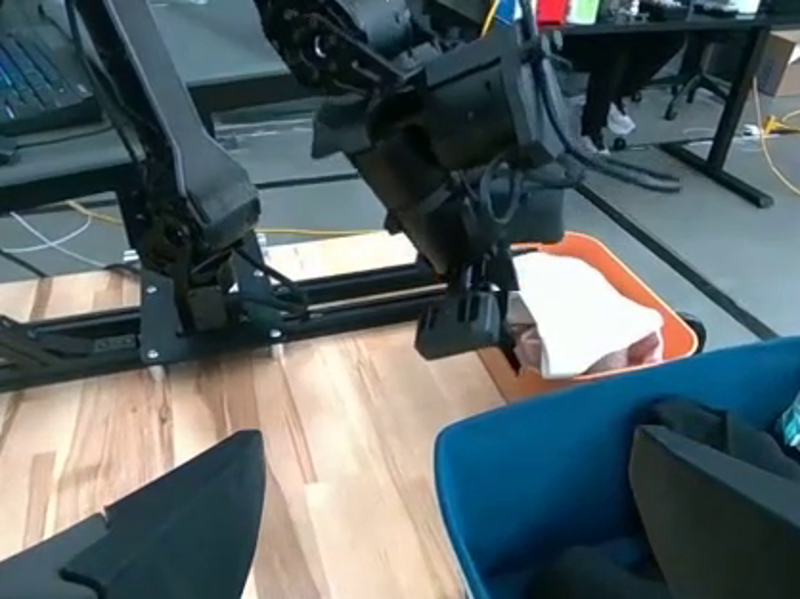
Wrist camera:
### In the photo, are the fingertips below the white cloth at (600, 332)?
Yes.

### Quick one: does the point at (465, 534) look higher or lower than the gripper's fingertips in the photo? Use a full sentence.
The point at (465, 534) is lower in the photo.

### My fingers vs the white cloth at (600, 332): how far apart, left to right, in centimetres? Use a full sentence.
The lateral move that lines the hand up with the white cloth at (600, 332) is 14.4 centimetres to the right.

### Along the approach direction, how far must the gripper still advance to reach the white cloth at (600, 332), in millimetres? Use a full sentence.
The approach-axis offset between the TCP and the white cloth at (600, 332) is 363 millimetres.

